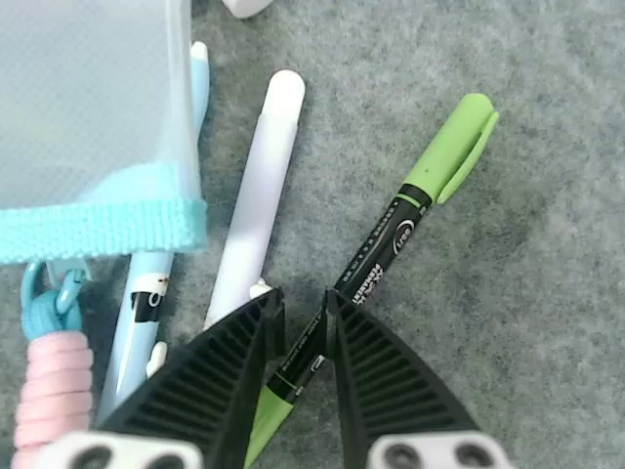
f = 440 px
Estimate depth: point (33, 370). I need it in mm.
107 millimetres
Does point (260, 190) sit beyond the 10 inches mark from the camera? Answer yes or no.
no
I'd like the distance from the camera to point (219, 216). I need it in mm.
135 millimetres
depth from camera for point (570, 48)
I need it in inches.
6.3 inches
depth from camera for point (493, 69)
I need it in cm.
15.4 centimetres
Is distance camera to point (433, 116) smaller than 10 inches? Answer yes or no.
yes
